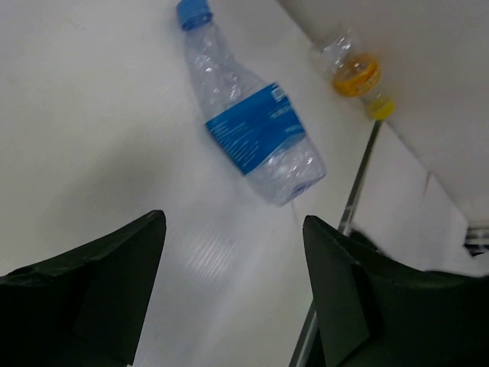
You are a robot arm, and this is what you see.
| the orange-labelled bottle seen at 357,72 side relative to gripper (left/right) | Right |
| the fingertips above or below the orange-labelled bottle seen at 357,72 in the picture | Below |
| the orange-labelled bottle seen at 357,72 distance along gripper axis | 277 millimeters |
